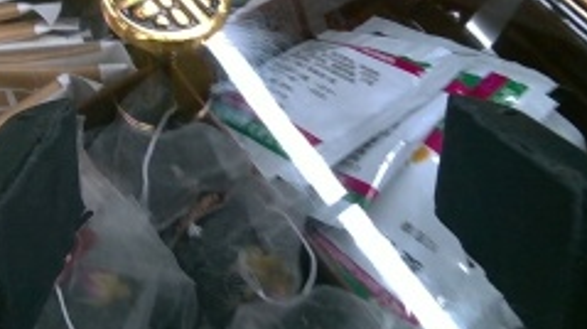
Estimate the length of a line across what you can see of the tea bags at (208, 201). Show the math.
Real size ~ 4.8 cm
Opposite edges: (174, 131), (258, 300)
Size in pixels = sqrt((258 - 174)**2 + (300 - 131)**2) = 189 px
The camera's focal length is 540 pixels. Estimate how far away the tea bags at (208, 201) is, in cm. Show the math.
Distance = focal length * real size / size in pixels = 540 * 4.8 / 189 = 13.7 cm
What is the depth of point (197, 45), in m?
0.128
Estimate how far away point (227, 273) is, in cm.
13.0
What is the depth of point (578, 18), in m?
0.180
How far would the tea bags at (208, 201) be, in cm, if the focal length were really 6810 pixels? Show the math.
Distance = focal length * real size / size in pixels = 6810 * 4.8 / 189 = 173.0 cm
